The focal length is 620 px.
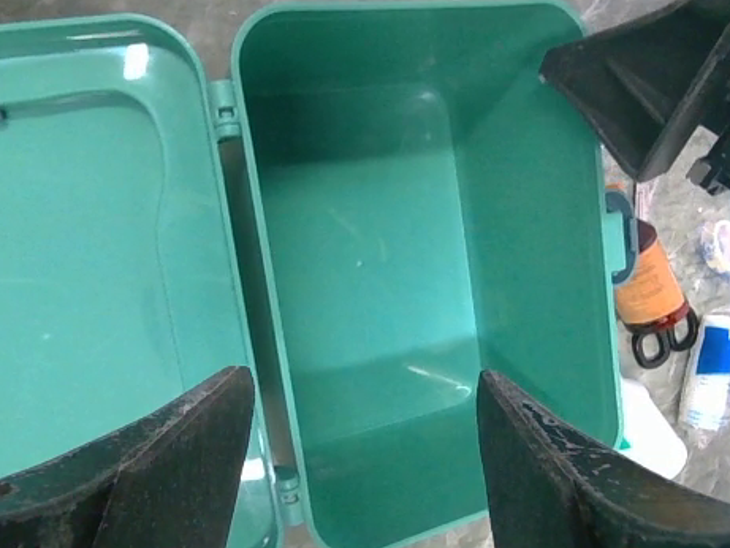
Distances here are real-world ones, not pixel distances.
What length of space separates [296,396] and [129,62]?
0.196 m

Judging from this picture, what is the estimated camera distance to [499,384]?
0.127 meters

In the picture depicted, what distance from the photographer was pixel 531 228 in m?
0.324

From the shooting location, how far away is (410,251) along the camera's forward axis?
0.378 m

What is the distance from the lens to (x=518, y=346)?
352mm

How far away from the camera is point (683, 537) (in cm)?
4.4

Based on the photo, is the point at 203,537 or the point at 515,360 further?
the point at 515,360

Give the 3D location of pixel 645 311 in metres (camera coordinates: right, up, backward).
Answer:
(0.186, -0.025, -0.402)

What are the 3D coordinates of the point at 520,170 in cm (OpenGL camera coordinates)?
(8.2, 5.4, -32.5)

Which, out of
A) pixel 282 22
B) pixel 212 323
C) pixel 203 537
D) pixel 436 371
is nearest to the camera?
pixel 203 537

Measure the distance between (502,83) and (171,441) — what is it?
280 millimetres

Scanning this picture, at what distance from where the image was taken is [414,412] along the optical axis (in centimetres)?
38.3

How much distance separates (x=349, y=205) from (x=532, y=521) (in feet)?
0.943

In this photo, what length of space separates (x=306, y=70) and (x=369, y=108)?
6.6cm

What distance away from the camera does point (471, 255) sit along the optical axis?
388mm

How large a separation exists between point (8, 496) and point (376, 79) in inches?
12.38

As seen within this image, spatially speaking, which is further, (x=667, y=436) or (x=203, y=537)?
(x=667, y=436)

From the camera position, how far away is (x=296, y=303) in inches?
13.98

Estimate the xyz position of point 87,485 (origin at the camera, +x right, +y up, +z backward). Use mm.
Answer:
(-34, -26, -76)

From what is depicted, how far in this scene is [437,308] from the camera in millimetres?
386

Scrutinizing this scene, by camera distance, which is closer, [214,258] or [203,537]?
[203,537]

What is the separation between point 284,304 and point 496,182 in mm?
138

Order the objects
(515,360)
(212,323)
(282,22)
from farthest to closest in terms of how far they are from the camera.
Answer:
(515,360)
(212,323)
(282,22)
